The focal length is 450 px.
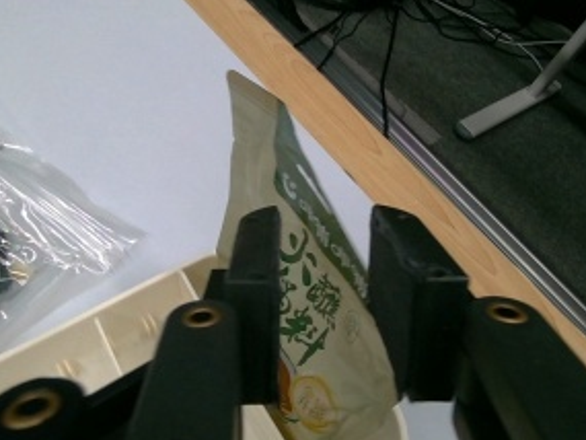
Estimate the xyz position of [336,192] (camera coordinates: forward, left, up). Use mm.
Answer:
(363, -35, 23)

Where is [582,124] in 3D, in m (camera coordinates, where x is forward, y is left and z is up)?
(1.567, -1.018, 0.336)

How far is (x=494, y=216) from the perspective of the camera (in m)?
1.28

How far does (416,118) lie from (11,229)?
1316 millimetres

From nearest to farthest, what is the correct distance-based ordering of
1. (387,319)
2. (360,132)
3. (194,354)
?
(194,354) → (387,319) → (360,132)

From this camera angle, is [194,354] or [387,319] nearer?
[194,354]

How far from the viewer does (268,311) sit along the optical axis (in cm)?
7.5

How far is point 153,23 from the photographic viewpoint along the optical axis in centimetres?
42.2

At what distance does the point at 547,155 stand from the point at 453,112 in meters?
0.33

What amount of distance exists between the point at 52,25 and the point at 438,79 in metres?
1.39

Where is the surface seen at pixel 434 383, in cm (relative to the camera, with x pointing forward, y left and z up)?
(8.0, -2.5, -2.9)

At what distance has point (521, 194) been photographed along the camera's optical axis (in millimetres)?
1348

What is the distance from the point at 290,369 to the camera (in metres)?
0.21

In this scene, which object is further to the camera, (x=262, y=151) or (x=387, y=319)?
(x=262, y=151)

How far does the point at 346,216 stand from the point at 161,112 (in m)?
0.18

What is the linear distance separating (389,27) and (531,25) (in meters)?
0.65

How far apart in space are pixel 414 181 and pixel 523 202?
3.575 ft

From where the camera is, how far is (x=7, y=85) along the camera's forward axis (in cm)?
35.5

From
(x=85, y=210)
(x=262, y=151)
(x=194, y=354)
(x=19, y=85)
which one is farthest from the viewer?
(x=19, y=85)

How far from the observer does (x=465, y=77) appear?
5.171 ft

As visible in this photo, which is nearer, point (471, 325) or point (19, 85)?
point (471, 325)

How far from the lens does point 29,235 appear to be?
29.3cm

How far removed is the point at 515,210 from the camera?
4.298ft
